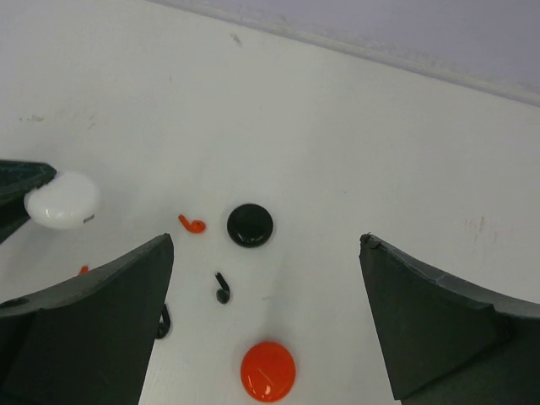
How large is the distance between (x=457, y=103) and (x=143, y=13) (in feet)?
1.629

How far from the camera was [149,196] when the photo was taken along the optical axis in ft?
1.201

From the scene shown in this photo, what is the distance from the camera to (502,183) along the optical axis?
1.391ft

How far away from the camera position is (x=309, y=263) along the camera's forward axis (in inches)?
13.76

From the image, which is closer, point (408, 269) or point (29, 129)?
point (408, 269)

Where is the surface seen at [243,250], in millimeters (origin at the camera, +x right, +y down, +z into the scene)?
(-28, 49, 349)

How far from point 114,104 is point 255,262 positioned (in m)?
0.275

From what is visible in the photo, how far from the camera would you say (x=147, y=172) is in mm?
380

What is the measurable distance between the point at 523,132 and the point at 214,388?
525 millimetres

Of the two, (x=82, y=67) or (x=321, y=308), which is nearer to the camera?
(x=321, y=308)

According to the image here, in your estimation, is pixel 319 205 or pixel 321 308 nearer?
pixel 321 308

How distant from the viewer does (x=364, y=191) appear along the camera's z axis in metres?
0.397

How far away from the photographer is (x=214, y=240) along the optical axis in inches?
13.79

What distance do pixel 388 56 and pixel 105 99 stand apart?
40.8cm

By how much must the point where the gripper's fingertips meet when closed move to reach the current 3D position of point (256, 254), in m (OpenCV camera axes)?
(-0.013, 0.037, 0.198)

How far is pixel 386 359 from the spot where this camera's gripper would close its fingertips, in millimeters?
67

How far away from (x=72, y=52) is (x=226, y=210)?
1.065 ft

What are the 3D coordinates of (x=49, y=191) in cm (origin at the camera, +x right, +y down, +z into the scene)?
(-15.1, -0.9, 22.4)

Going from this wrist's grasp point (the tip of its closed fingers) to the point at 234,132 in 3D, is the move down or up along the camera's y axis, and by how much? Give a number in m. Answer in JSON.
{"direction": "up", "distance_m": 0.106}

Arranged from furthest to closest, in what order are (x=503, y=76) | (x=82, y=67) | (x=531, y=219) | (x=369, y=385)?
(x=503, y=76) > (x=82, y=67) > (x=531, y=219) > (x=369, y=385)

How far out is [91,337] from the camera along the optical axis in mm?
80

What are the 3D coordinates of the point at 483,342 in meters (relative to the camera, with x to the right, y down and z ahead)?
(0.042, 0.028, 0.065)

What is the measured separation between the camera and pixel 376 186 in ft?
1.322

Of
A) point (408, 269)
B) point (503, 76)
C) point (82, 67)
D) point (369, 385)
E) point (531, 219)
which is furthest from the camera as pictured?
point (503, 76)

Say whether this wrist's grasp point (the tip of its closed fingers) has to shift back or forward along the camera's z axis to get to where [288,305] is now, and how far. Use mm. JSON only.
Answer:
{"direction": "forward", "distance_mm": 178}

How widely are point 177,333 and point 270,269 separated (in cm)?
10.8

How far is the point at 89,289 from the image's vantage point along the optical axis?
84mm
